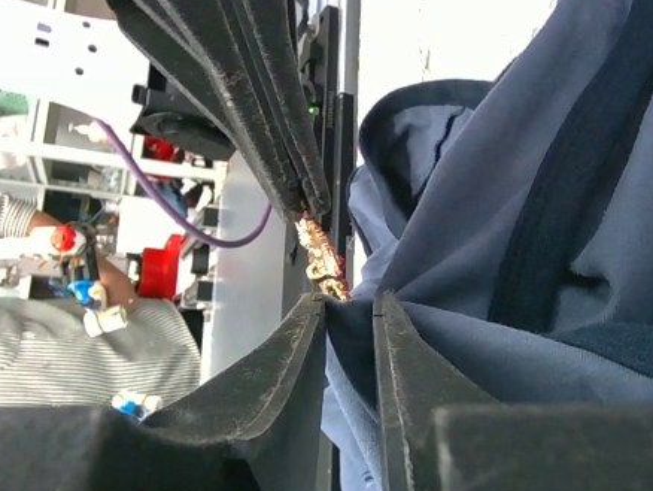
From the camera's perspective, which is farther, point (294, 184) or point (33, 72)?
point (33, 72)

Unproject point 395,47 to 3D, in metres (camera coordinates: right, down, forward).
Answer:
(0.045, -0.128, 0.372)

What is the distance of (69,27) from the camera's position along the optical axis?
1.324 feet

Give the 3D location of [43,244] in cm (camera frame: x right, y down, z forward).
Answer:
(-49.7, -0.3, 107.2)

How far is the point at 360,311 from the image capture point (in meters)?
0.141

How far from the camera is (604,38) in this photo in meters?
0.164

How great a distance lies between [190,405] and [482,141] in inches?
4.43

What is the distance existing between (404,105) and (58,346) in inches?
36.55

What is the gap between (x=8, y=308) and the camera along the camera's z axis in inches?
41.55

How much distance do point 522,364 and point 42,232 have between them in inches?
43.23

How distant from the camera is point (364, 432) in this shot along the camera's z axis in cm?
14.0

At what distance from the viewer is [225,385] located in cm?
9.0

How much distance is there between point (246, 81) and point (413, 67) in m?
0.244

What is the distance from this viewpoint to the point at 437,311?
143mm

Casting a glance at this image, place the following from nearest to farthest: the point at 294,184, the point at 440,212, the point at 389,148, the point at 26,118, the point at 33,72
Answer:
the point at 294,184, the point at 440,212, the point at 389,148, the point at 33,72, the point at 26,118

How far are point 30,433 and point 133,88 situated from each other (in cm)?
41.8

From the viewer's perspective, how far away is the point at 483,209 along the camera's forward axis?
0.530 ft

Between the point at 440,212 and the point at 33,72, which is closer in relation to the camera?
the point at 440,212

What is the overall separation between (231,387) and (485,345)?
6.5 cm

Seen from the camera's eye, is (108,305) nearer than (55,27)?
No

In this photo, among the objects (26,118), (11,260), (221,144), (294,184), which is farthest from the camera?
(26,118)

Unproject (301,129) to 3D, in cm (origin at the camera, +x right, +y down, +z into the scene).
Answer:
(-0.5, -2.6, 12.9)

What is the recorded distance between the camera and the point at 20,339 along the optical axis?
1.023 m
